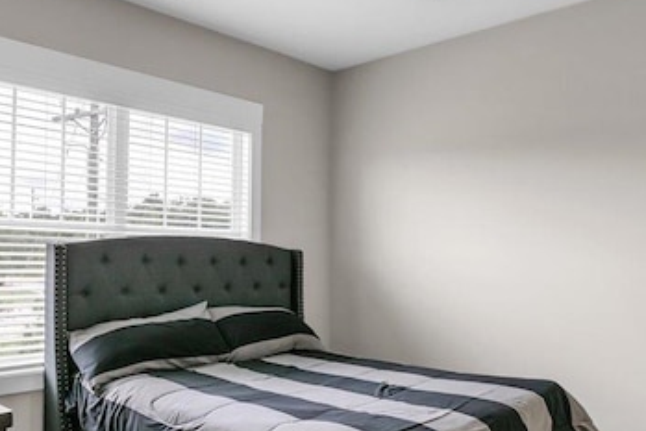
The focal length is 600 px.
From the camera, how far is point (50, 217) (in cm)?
313

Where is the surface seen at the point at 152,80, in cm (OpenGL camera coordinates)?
(-100, 78, -357)

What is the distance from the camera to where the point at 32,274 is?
303 centimetres

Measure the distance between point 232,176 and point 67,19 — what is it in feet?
4.48

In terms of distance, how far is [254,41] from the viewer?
4.15m

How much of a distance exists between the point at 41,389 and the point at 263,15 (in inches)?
96.2

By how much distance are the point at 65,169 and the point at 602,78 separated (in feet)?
9.76

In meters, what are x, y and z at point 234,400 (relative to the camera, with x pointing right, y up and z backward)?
(-0.35, -0.73, -2.33)

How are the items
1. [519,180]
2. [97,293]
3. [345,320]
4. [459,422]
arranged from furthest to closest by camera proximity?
[345,320], [519,180], [97,293], [459,422]

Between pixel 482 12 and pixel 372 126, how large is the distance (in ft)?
3.85

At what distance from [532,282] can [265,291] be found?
1.67m

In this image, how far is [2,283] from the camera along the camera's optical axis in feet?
9.58

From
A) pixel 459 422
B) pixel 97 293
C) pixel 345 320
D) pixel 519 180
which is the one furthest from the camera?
pixel 345 320

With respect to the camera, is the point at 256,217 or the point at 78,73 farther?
the point at 256,217

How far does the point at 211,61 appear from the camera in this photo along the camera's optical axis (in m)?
3.94

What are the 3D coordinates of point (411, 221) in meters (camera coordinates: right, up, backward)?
(0.62, -0.05, -4.21)

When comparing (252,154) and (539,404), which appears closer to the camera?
(539,404)

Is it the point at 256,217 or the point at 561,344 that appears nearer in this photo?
the point at 561,344

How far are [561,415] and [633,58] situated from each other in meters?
1.97

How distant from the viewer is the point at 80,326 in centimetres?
300

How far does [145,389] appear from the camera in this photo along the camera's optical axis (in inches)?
98.6

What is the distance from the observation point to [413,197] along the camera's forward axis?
4.21 meters

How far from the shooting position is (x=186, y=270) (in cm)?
353
